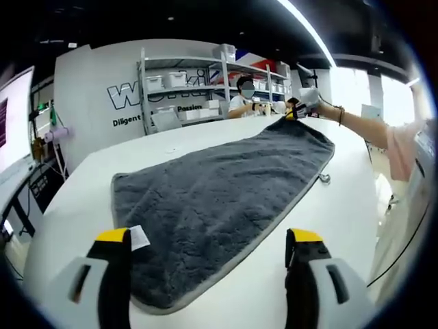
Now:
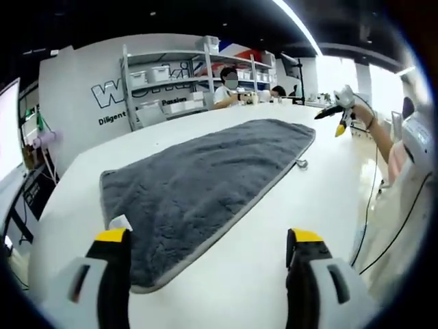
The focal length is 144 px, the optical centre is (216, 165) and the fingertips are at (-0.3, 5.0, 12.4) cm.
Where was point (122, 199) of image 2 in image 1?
[136, 205]
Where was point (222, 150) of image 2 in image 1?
[243, 160]
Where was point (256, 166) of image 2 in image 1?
[280, 178]
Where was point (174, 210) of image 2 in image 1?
[196, 223]
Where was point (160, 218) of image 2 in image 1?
[180, 231]
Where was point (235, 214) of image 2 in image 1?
[263, 231]
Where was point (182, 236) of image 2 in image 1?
[206, 254]
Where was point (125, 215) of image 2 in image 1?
[141, 226]
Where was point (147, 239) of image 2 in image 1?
[164, 254]
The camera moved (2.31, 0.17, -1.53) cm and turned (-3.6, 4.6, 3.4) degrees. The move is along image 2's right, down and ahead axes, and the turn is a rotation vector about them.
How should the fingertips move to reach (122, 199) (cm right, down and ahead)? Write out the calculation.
Match in image 1: (136, 205)
Lens distortion: too large to triangulate
Depth by eye ≈ 21.5 cm
Right of the camera ≈ -17.0 cm
Down from the camera ≈ 6.1 cm
Offset = (right, down, depth) - fingertips = (-17.0, 6.1, 21.5) - (-0.3, 5.0, 12.4) = (-16.7, 1.1, 9.1) cm
Would closing now pinch that exact spot? no
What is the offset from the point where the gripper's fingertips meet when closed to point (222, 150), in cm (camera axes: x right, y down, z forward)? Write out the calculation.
Match in image 1: (243, 160)
Lens distortion: small
Without the rotation = (243, 160) rotated by (3.6, -4.6, -3.4) degrees = (231, 150)
Disparity in x = 231 - 222 = 9 px, too small to triangulate
Depth by eye ≈ 36.0 cm
Right of the camera ≈ 1.3 cm
Down from the camera ≈ -3.7 cm
Offset = (right, down, depth) - fingertips = (1.3, -3.7, 36.0) - (-0.3, 5.0, 12.4) = (1.6, -8.7, 23.6) cm
Would closing now pinch that exact spot? no
